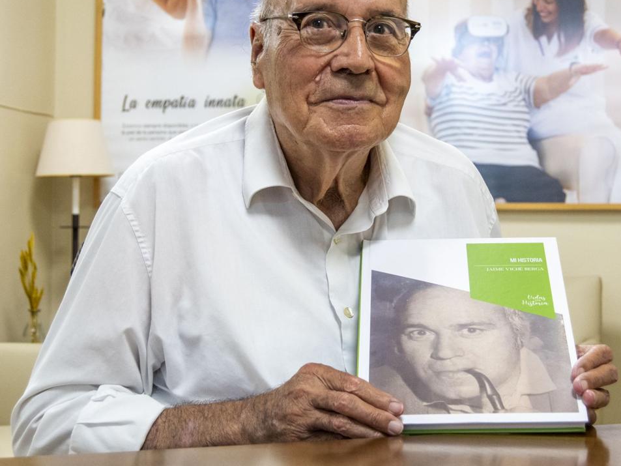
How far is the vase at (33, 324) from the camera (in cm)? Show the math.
Opposite edges: (31, 311), (33, 343)
True size: about 14.4 cm
Size in the image = sqrt((33 - 31)^2 + (343 - 311)^2) = 32 px
Focal length: about 730 px
Distance from the camera = focal length * true size / size in the image = 730 * 14.4 / 32 = 328.5 cm
